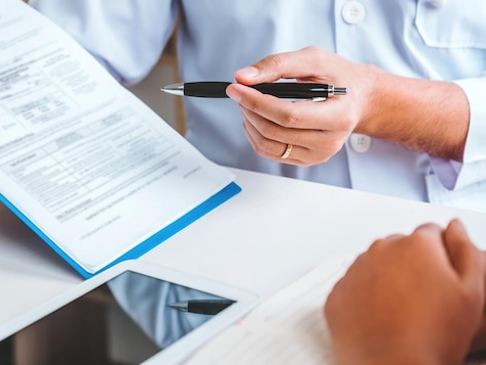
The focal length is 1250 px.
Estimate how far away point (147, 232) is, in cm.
94.4
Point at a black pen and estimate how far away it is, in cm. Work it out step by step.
Pixel: (265, 89)
Edge pixels: (161, 89), (345, 91)
Apparent span = √((345 − 161)² + (91 − 89)²) = 184 px
Real span ≈ 14.4 cm
Distance = focal length × real span / apparent span = 1250 × 14.4 / 184 = 97.8 cm
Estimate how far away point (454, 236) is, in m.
0.782
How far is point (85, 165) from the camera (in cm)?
98.7
